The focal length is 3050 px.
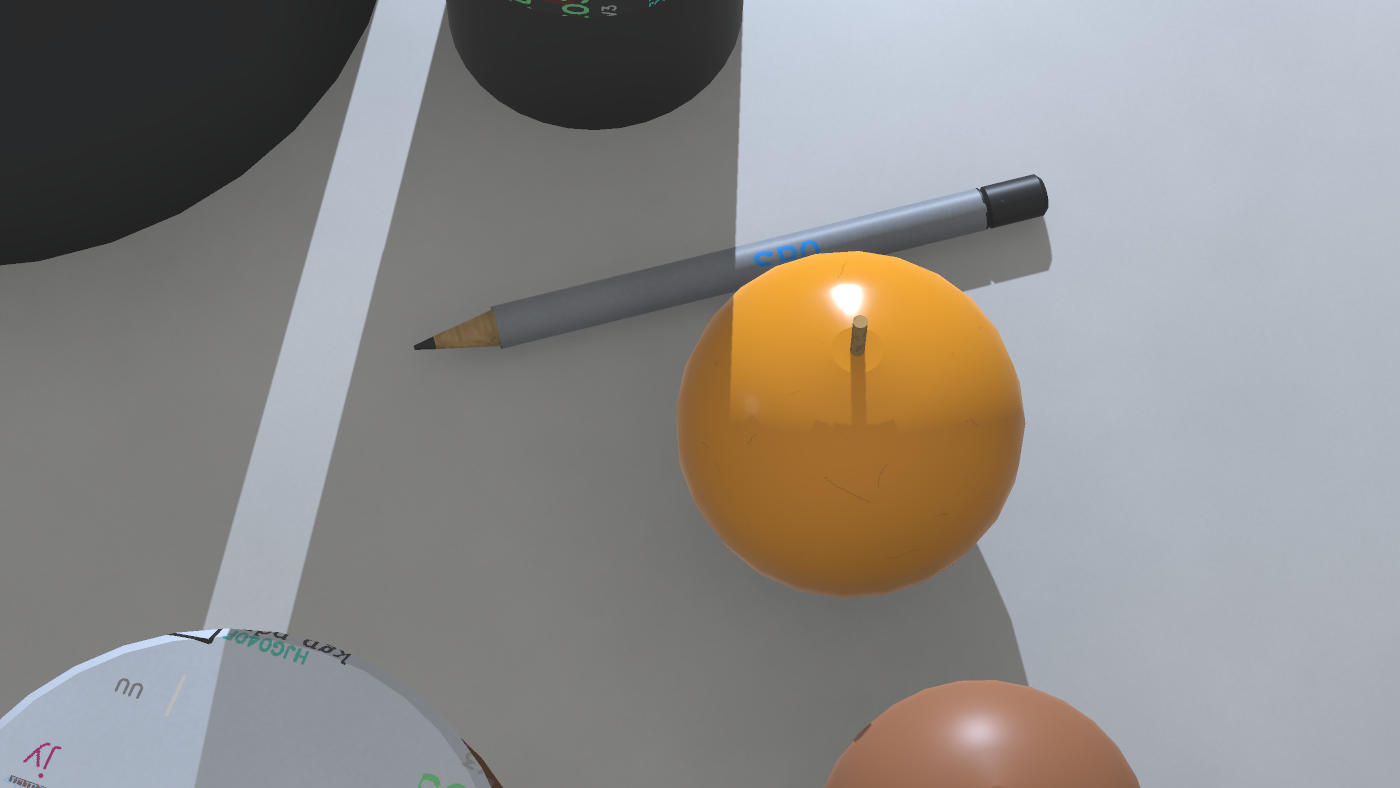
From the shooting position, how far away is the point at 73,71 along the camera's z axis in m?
0.54

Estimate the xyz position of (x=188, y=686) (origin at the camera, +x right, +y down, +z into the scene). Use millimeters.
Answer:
(-68, 39, 402)

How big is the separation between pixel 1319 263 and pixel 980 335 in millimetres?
96

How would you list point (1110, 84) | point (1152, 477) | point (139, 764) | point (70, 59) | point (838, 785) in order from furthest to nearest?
point (1110, 84)
point (1152, 477)
point (70, 59)
point (838, 785)
point (139, 764)

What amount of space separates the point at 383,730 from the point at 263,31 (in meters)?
0.21

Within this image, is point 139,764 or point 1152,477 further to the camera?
point 1152,477

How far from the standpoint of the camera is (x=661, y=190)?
59.8 centimetres

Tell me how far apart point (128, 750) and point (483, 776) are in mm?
47

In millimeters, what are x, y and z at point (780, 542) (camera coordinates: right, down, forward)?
(14, 26, 524)

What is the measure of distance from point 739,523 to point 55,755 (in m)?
0.16

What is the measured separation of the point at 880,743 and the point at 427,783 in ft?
0.39

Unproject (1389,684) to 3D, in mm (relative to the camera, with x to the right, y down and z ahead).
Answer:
(125, 53, 552)

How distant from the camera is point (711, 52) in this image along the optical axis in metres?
0.60

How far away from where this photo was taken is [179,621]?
0.56 metres

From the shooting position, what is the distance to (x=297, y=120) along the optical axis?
0.60 m

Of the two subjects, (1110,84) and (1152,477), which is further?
(1110,84)

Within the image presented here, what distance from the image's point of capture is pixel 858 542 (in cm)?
52.0

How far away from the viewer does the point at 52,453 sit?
572 millimetres

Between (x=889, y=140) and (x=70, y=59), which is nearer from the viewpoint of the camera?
(x=70, y=59)

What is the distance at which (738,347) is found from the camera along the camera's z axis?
1.723ft

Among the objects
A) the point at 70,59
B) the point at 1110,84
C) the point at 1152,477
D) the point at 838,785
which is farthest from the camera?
the point at 1110,84

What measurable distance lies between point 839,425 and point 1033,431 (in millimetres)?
73

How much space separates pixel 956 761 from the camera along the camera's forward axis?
0.49 metres
